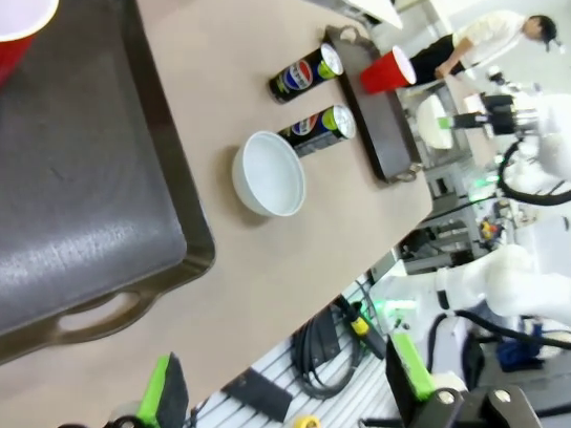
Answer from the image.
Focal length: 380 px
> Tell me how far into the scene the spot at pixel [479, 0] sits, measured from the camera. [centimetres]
324.7 cm
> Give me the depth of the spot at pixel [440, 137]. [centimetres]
75.4 cm
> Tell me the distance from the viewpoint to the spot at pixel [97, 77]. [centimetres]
35.9 cm
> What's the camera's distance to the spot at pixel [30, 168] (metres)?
0.288 m
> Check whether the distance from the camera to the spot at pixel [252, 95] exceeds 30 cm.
yes
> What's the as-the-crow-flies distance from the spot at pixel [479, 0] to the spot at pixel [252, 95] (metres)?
4.001 m
